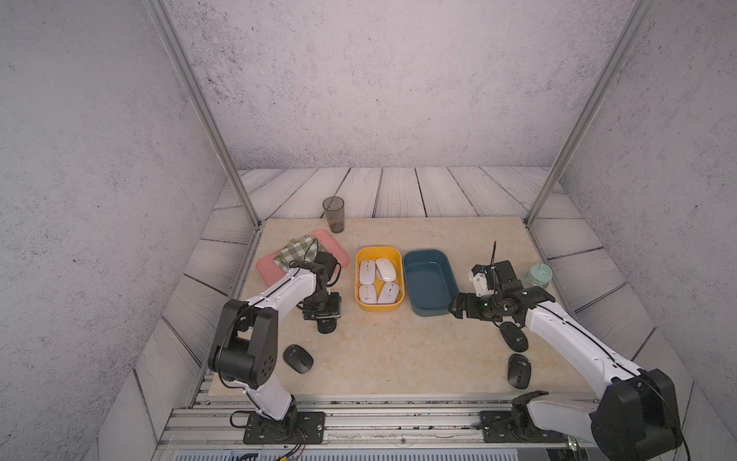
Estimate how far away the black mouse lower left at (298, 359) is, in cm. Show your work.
Physical size ≈ 9.1 cm
Endpoints: (287, 348), (310, 370)
Size in pixels = √((310 - 287)² + (370 - 348)²) = 32 px
Focal length ≈ 290 px
Distance from the camera = focal length · physical size / size in pixels = 290 · 9.1 / 32 = 82.5 cm
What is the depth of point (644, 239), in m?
0.739
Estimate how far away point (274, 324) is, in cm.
48.0
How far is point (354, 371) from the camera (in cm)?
84.7
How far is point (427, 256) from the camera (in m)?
1.042
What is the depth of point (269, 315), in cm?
48.0
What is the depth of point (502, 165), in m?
1.082
